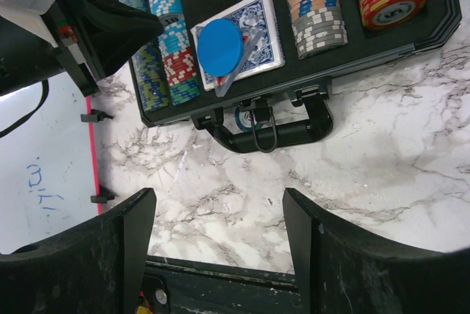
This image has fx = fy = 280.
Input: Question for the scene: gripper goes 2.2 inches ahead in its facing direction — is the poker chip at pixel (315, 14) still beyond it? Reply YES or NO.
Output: YES.
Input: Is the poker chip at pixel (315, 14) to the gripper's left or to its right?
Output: It's right for the poker chip at pixel (315, 14).
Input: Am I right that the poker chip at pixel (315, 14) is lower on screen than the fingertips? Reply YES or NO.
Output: NO.
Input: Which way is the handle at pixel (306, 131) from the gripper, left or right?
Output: I'd say right.
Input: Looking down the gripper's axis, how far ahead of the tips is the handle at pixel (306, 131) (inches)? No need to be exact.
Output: Close to 5 inches.
